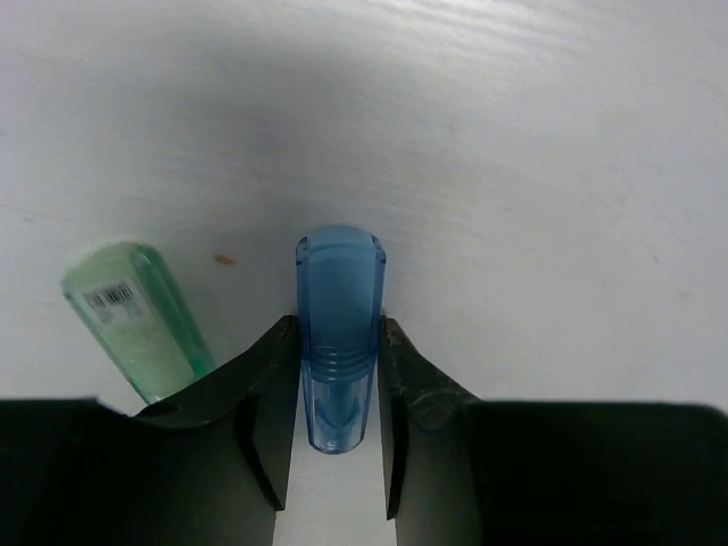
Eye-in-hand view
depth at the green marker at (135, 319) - 13.4 cm
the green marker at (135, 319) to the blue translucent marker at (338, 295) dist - 6.2 cm
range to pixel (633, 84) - 12.3 cm
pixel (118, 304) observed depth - 13.1 cm
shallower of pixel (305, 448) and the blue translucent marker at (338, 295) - the blue translucent marker at (338, 295)
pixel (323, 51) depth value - 11.5 cm
